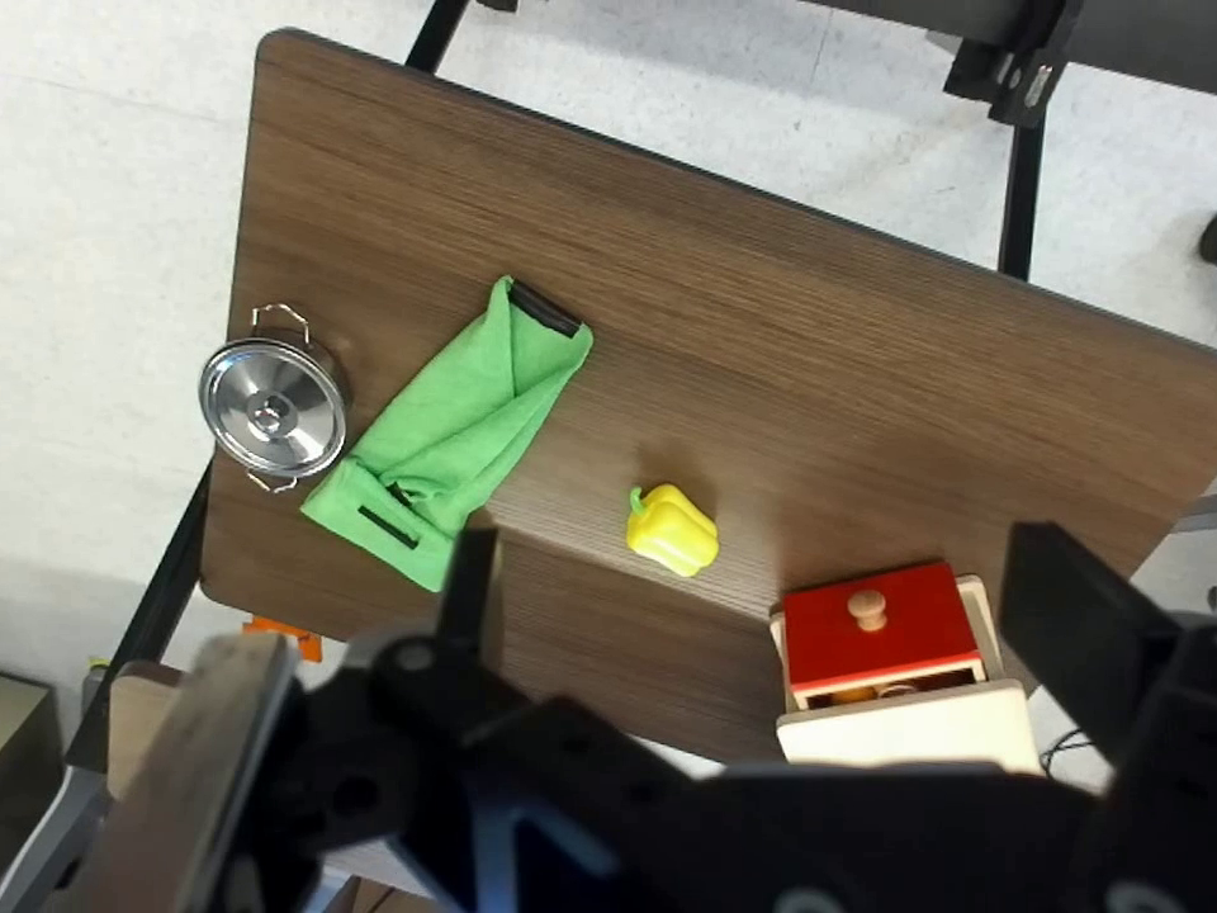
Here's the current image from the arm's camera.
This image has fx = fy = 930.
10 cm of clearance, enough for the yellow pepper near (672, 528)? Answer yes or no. yes
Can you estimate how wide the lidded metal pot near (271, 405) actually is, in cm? roughly 9.9 cm
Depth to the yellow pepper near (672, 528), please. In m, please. roughly 0.621 m
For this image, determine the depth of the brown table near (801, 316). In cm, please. roughly 56.2 cm
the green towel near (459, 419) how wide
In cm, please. roughly 9.0 cm
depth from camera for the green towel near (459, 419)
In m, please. roughly 0.621 m
